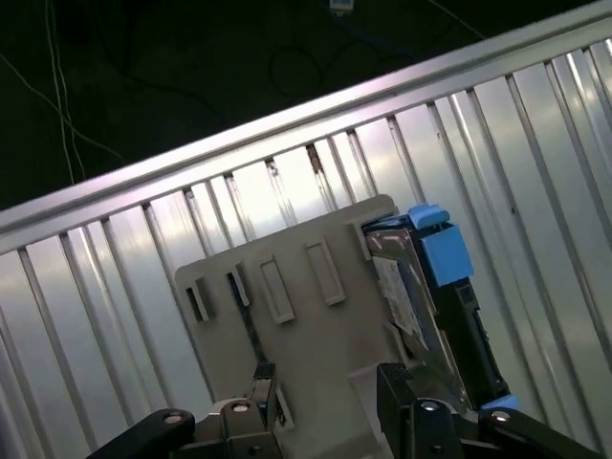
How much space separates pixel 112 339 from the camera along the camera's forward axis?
1.116 ft

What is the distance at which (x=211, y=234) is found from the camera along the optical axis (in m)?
0.345

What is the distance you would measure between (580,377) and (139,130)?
1.199 metres

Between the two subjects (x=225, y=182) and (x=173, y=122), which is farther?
(x=173, y=122)

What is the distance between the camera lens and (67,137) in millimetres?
1158

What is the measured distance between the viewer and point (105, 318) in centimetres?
34.1

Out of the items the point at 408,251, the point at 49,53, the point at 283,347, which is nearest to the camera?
the point at 408,251

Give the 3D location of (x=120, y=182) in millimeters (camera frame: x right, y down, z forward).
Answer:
(-166, -47, 341)

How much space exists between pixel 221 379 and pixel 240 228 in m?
0.136

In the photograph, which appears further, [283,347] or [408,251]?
[283,347]

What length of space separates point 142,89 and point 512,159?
44.16 inches

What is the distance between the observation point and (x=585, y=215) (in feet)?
1.150

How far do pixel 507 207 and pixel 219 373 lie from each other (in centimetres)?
30.4

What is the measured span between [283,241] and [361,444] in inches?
7.63

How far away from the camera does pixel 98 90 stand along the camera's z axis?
3.792 feet

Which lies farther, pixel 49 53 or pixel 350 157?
pixel 49 53

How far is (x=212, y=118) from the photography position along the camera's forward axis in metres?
1.157

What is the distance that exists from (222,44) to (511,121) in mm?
1032

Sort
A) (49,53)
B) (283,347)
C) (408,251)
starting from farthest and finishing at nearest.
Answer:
1. (49,53)
2. (283,347)
3. (408,251)

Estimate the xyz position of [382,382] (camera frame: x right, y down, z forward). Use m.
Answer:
(0.029, 0.056, 0.143)

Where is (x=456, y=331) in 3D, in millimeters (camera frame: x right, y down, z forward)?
(78, 50, 192)

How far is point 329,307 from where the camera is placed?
0.336m

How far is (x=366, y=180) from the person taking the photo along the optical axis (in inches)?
13.76
